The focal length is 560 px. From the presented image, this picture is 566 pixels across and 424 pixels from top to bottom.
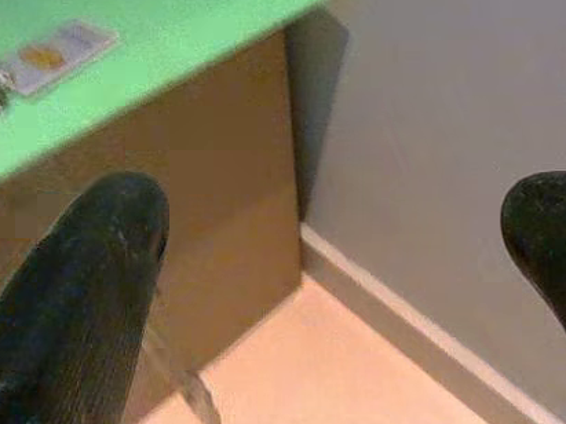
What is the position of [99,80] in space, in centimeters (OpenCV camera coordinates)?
(-12.2, -8.7, 36.4)

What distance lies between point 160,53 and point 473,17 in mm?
225

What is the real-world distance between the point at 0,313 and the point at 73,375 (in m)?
0.011

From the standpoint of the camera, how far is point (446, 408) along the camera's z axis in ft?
2.444

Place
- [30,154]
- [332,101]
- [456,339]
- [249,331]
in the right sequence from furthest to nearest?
[249,331] > [456,339] > [332,101] > [30,154]

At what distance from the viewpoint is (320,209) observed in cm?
73.1

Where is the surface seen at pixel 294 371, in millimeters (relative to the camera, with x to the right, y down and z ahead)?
(15, 220, 786)

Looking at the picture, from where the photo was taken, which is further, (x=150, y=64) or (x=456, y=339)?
(x=456, y=339)

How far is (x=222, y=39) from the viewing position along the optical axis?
0.387 meters

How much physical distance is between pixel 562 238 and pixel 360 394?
722 mm

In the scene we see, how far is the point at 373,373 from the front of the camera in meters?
0.777

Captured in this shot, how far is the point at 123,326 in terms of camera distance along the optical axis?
3.13 inches

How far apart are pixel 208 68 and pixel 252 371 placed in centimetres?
49.8

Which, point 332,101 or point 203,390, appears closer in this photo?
point 332,101

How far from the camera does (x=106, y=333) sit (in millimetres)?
74

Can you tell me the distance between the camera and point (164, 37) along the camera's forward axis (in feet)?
1.277

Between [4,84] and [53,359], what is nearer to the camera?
[53,359]

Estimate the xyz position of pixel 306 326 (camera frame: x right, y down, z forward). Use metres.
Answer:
(0.034, 0.167, 0.823)

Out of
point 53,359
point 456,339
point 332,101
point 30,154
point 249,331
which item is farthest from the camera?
point 249,331

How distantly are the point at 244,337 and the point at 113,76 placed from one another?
523 millimetres

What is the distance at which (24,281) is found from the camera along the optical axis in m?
0.069

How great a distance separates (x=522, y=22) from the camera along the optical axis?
0.358m
